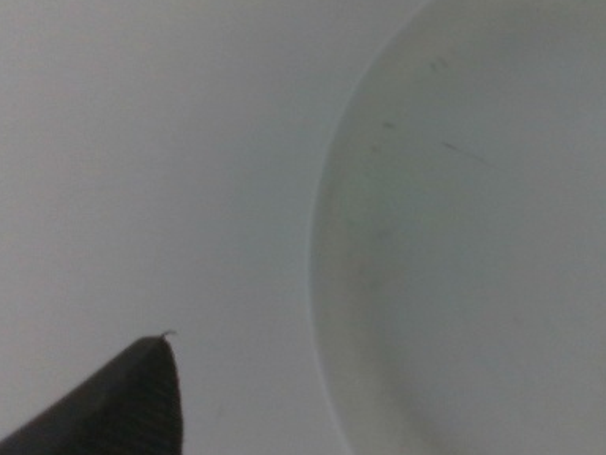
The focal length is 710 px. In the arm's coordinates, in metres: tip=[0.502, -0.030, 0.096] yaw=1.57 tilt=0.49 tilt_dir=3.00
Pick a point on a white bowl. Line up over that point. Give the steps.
White bowl: pixel (579, 201)
Going straight down, the gripper lands at: (372, 337)
Gap right in the picture ≈ 0.063 m
Gap up in the picture ≈ 0.036 m
Picture right, in the arm's axes = (cos(yaw), sin(yaw)) = (cos(1.57), sin(1.57)) = (0.001, 1.000)
Picture up, in the arm's axes = (-sin(yaw), cos(yaw)) = (-1.000, 0.001)
Move = gap right * picture right + gap up * picture up = 0.063 * (0.001, 1.000) + 0.036 * (-1.000, 0.001) = (-0.036, 0.063) m
Target = tip + move = (0.502, -0.030) + (-0.036, 0.063) = (0.466, 0.033) m
Distance to move = sqrt((-0.036)^2 + 0.063^2) = 0.073 m
Already lined up (within 0.02 m)? 0.073 >= 0.02, so no
